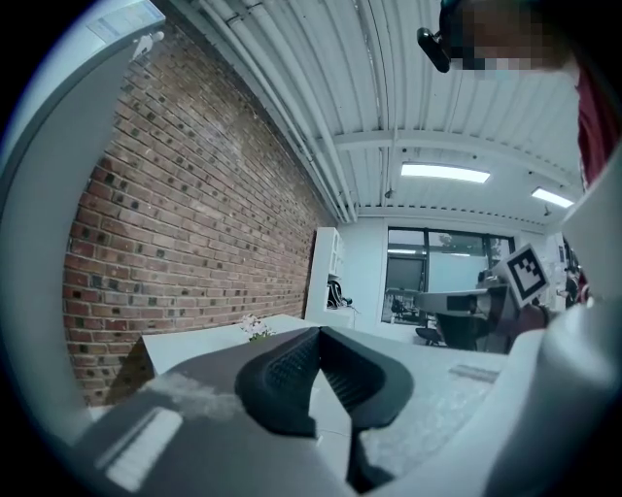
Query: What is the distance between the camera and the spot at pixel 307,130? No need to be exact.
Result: 4 feet
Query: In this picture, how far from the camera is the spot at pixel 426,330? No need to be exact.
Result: 6 feet
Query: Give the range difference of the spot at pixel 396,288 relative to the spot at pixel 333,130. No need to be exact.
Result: 4 feet
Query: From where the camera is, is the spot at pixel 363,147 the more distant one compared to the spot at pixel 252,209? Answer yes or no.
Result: yes
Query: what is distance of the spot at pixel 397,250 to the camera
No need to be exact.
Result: 10 feet
